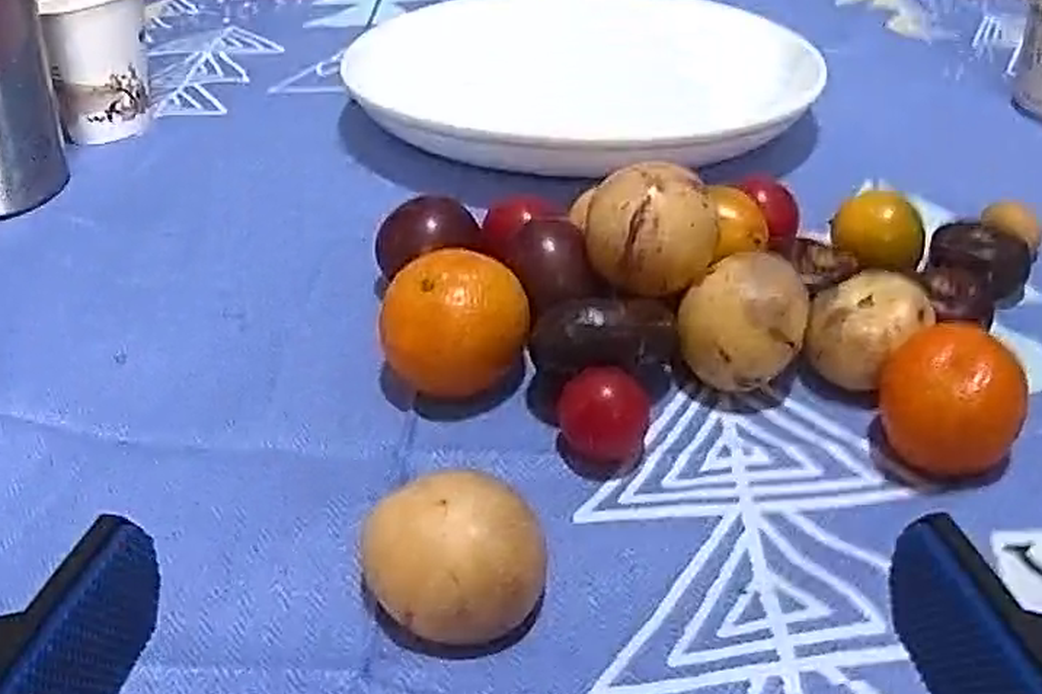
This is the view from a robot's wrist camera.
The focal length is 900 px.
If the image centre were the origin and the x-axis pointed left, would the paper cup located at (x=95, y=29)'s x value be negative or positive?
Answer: positive
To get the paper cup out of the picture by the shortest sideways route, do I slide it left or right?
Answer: left
